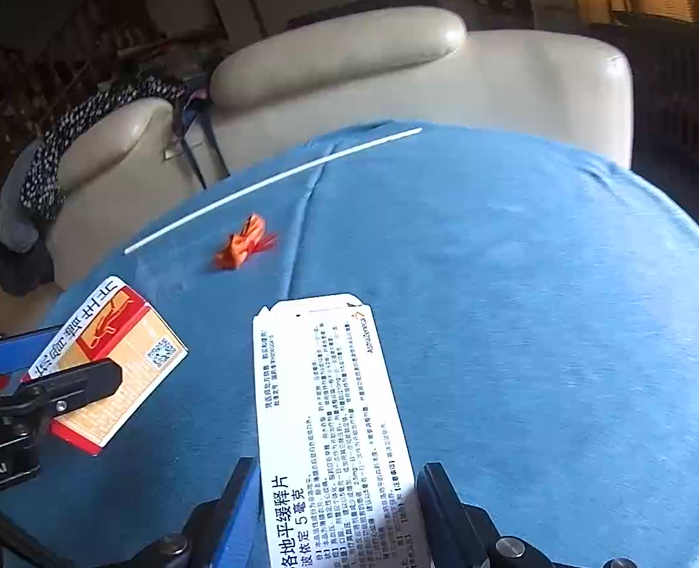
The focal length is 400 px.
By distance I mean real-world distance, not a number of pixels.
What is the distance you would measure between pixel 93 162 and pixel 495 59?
0.928 meters

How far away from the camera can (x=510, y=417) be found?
20.4 centimetres

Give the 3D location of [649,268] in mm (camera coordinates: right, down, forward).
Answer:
(257, -28, 276)

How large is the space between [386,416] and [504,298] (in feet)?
0.655

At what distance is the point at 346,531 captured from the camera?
9.6cm

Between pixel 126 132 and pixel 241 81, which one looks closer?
pixel 241 81

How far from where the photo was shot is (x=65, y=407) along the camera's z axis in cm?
13.1

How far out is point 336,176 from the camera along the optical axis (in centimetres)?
59.2

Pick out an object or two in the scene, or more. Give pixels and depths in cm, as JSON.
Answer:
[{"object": "long white medicine box", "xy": [329, 444], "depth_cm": 11.5}]

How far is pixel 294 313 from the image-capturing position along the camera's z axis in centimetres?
15.4

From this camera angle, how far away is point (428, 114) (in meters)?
0.745

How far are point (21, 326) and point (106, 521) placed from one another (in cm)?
168.9

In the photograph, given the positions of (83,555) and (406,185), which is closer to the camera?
(83,555)

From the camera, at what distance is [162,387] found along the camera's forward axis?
0.298m

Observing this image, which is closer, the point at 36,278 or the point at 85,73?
the point at 36,278

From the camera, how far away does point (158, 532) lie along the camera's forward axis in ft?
0.618

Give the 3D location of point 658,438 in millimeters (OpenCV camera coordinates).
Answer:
(176, 75, 163)

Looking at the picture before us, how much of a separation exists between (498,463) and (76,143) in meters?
1.103
